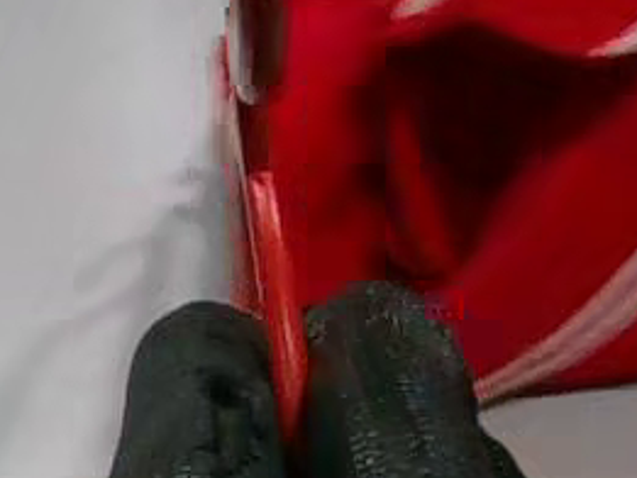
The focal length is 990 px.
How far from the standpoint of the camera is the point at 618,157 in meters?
0.202

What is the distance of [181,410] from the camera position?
7.1 centimetres

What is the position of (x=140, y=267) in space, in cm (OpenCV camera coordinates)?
(-4.8, 0.8, 26.0)

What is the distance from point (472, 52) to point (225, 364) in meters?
0.155

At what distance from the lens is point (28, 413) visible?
21.0cm

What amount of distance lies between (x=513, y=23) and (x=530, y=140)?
0.027m

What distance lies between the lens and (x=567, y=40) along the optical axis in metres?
0.196

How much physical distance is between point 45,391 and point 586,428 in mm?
120

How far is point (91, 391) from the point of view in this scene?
21.7 centimetres

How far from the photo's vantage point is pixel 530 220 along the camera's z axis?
208 mm

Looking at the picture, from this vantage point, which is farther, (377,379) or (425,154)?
(425,154)

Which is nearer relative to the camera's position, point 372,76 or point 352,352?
point 352,352

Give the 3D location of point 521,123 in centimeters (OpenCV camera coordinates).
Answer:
(4.3, -2.5, 22.0)

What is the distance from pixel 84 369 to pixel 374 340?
157 mm

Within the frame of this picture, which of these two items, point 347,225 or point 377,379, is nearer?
point 377,379

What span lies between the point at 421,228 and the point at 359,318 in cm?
15.1

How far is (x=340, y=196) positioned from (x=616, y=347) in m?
0.073

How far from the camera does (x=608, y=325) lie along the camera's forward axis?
208 millimetres

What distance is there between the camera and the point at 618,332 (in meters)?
0.211

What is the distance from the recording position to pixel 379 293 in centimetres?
8.7

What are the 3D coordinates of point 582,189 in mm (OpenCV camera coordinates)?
(52, -10, 203)
